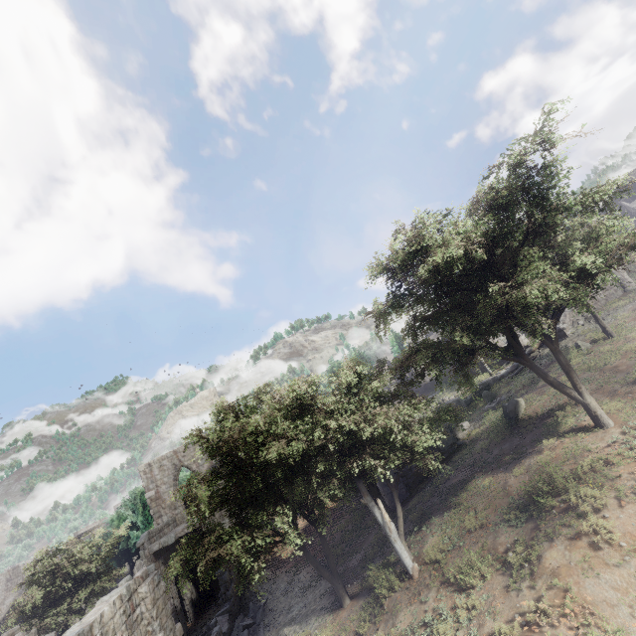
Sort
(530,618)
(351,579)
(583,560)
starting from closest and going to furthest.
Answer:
1. (530,618)
2. (583,560)
3. (351,579)

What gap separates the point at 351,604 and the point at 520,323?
14.2 meters

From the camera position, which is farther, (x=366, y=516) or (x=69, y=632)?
(x=366, y=516)

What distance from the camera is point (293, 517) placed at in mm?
13438

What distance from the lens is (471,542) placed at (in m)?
11.7

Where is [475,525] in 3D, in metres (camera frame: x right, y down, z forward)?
(6.01, 7.90, 12.12)

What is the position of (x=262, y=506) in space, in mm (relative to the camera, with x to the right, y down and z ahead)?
(-2381, 8129, 13727)

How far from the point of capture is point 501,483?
13.9 m

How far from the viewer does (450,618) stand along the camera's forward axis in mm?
9383

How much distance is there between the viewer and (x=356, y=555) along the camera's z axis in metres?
17.6

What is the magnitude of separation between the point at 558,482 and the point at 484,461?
213 inches

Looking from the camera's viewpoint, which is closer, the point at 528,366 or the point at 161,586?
the point at 161,586

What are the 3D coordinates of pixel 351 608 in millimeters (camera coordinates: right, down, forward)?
(1397, 12197, 13344)

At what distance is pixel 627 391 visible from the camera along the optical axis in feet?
47.5

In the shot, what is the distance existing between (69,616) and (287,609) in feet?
51.5

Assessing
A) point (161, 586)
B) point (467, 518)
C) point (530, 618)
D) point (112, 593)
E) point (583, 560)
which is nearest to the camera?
point (530, 618)

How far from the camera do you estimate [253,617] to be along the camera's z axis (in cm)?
1753

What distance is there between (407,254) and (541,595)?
37.4 ft

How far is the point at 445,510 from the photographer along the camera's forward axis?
572 inches

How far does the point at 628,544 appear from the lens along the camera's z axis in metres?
8.31

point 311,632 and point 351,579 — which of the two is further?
point 351,579

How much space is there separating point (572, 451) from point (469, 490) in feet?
15.1

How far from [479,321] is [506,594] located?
28.5ft
